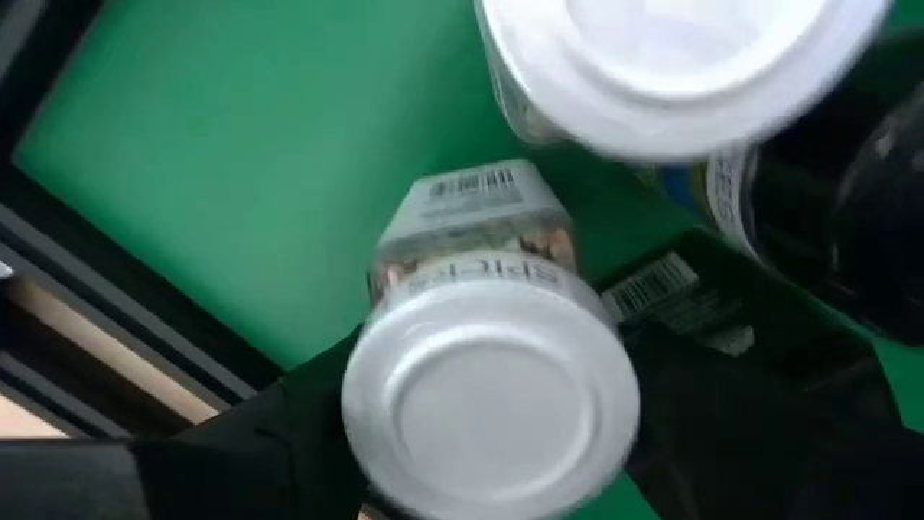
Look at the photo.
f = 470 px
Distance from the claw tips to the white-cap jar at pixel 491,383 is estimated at 1.5 in.
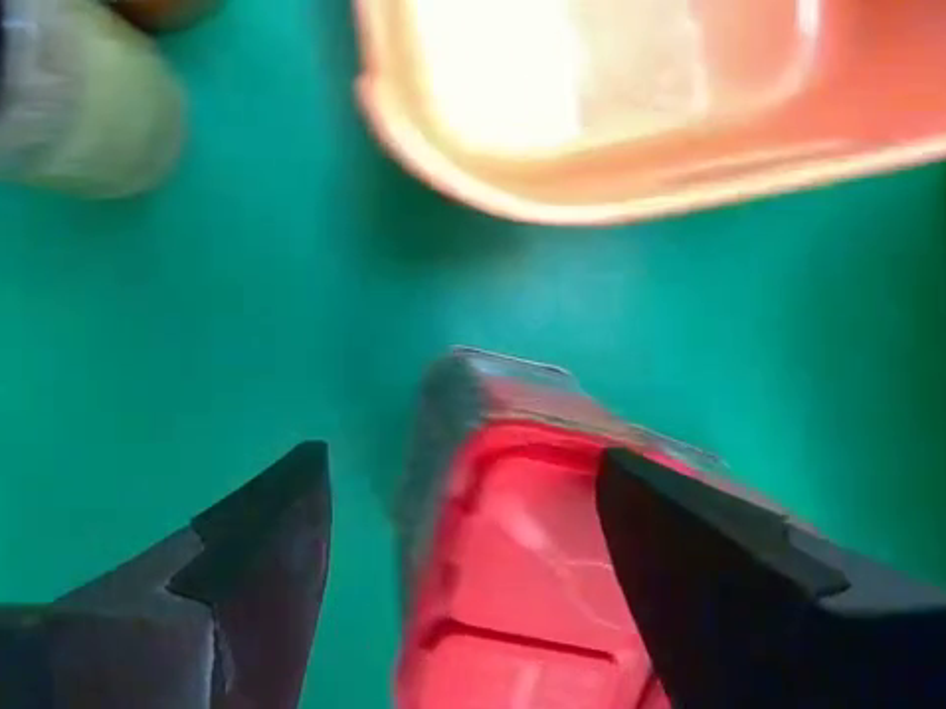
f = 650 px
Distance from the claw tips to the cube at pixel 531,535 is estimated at 0.6 in.
